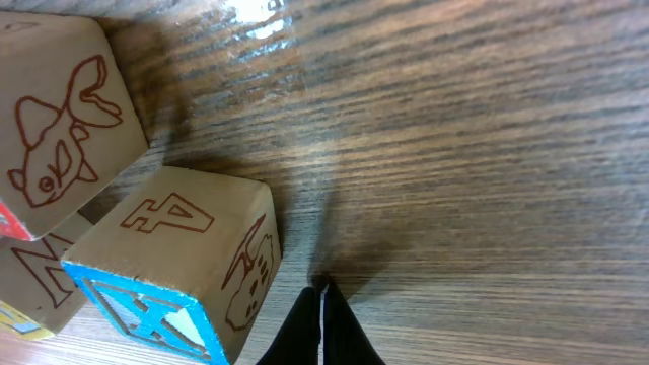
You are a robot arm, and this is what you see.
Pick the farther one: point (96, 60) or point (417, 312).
The more distant is point (417, 312).
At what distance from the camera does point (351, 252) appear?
Somewhere near 8.1 cm.
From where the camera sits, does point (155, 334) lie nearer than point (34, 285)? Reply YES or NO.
YES.
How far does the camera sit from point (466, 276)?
Its depth is about 7.6 cm.
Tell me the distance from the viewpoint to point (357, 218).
That's 7.4 cm.
